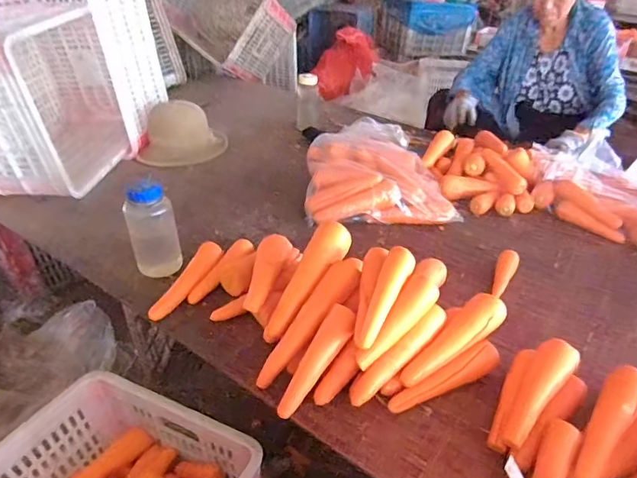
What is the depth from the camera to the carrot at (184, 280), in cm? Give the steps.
Opposite edges: (217, 243), (154, 321)
True size across the line of sight ≈ 18.0 cm
Size in pixels = √((217 - 154)² + (321 - 243)²) = 100 px
Focal length ≈ 450 px
Depth = focal length × true size / size in pixels = 450 × 18.0 / 100 = 81.0 cm
